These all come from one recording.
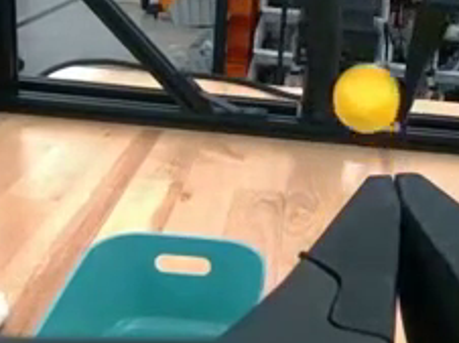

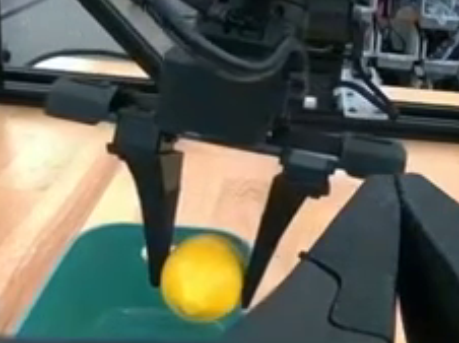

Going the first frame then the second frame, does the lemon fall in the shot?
yes
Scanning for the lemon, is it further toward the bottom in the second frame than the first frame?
yes
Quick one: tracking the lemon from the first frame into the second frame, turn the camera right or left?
left
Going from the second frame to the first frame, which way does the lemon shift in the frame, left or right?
right
